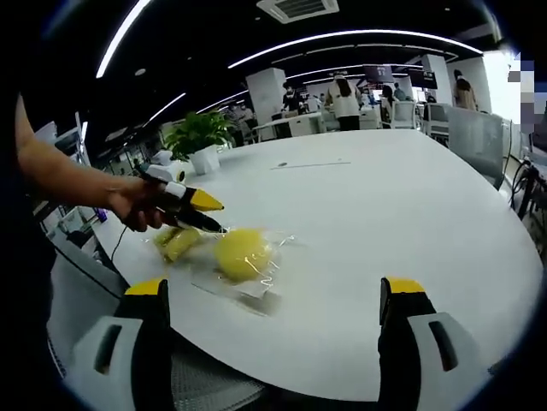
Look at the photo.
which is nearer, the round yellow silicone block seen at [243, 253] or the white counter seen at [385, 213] round yellow silicone block
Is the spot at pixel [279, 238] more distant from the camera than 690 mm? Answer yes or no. No.
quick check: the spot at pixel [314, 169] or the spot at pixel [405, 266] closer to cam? spot at pixel [405, 266]
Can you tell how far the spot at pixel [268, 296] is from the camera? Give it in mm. 208
